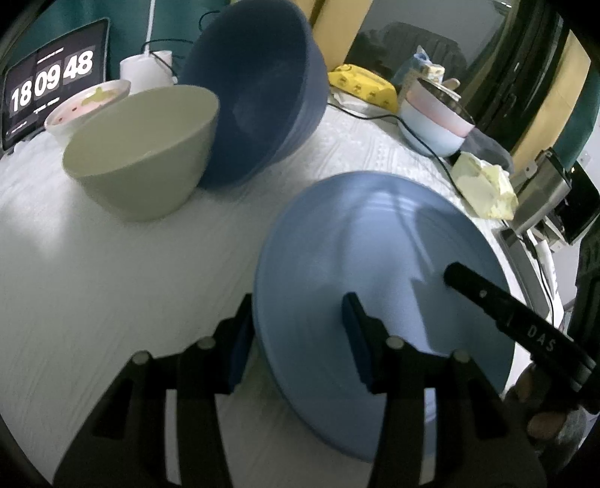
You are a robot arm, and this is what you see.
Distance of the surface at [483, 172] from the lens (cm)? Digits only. 22.7
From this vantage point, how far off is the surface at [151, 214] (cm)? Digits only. 13.4
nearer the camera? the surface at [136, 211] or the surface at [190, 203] surface at [136, 211]
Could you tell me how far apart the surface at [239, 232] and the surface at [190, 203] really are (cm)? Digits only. 4.8
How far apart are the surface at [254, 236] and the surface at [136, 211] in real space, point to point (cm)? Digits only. 8.6
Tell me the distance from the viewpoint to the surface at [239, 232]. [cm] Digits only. 16.0
